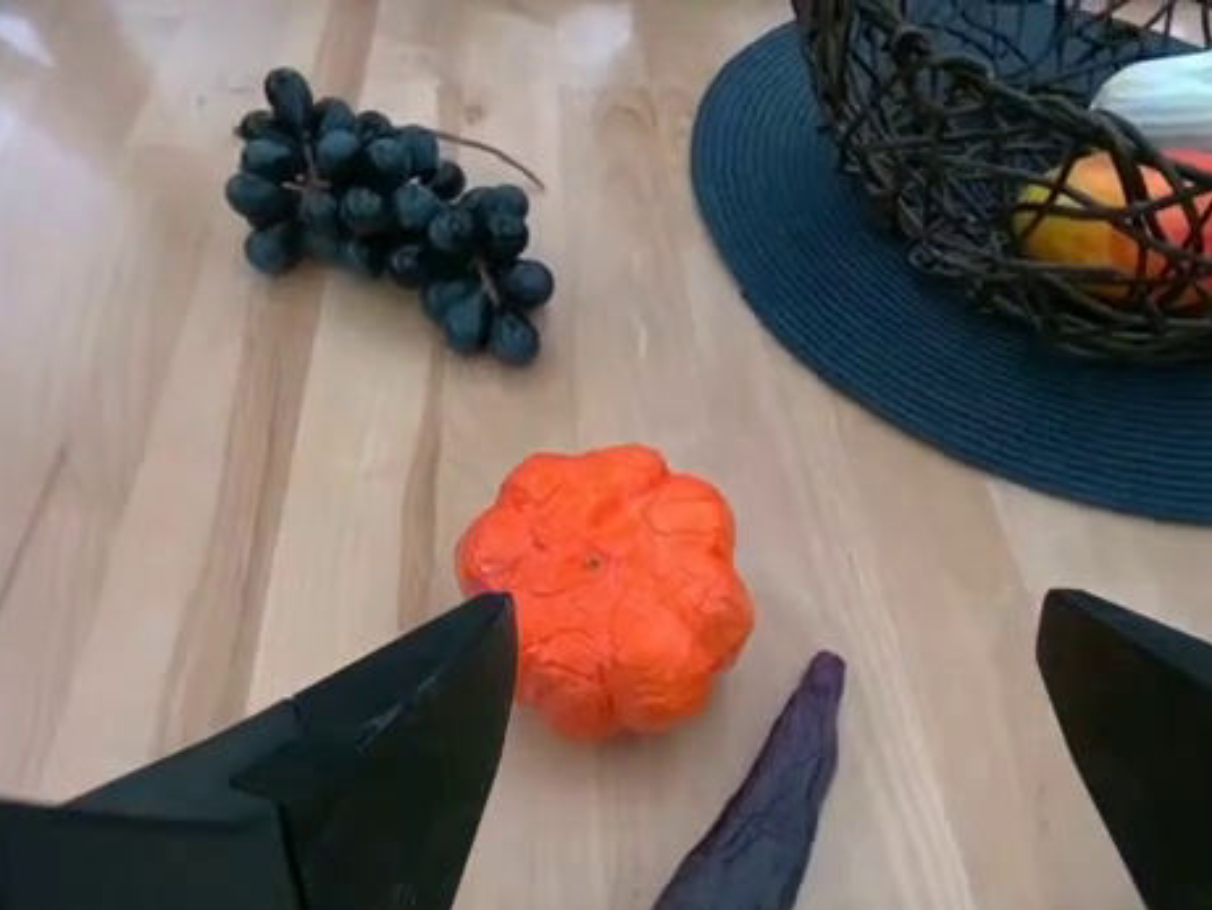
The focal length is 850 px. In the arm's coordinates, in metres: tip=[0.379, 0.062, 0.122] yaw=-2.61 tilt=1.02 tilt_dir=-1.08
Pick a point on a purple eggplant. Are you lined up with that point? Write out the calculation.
Purple eggplant: at (755, 806)
Going straight down, the gripper lands at: (704, 847)
Offset right in the picture: about 0.012 m
Offset up in the picture: about 0.011 m
Picture right, in the arm's axes = (cos(yaw), sin(yaw)) = (cos(-2.61), sin(-2.61)) = (-0.862, -0.507)
Picture up, in the arm's axes = (-sin(yaw), cos(yaw)) = (0.507, -0.862)
Move = offset right * picture right + offset up * picture up = 0.012 * (-0.862, -0.507) + 0.011 * (0.507, -0.862) = (-0.005, -0.016) m
Goal = tip + move = (0.379, 0.062) + (-0.005, -0.016) = (0.374, 0.046) m
Distance to move = sqrt((-0.005)^2 + (-0.016)^2) = 0.017 m
Lined up (within 0.02 m)? 0.017 < 0.02, so yes
